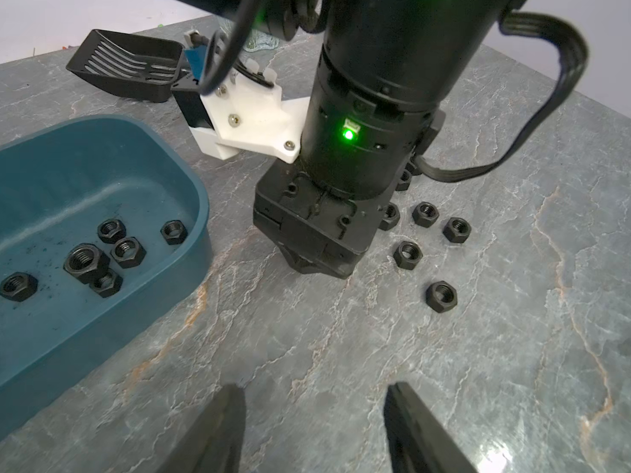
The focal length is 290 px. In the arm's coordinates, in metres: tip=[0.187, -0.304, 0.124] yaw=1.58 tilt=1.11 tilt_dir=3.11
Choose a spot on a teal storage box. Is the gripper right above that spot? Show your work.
Teal storage box: at (0, 213)
Spot straight below the gripper: (297, 429)
Error right in the picture ≈ -0.235 m
Error up in the picture ≈ 0.128 m
Picture right, in the arm's axes = (cos(yaw), sin(yaw)) = (cos(1.58), sin(1.58)) = (-0.009, 1.000)
Picture up, in the arm's axes = (-sin(yaw), cos(yaw)) = (-1.000, -0.009)
Move = error right × picture right + error up × picture up = -0.235 × (-0.009, 1.000) + 0.128 × (-1.000, -0.009) = (-0.126, -0.236) m
New position = tip + move = (0.187, -0.304) + (-0.126, -0.236) = (0.061, -0.540) m
Distance to move = √((-0.126)² + (-0.236)²) = 0.268 m
Lined up (within 0.02 m)? 0.268 ≥ 0.02, so no
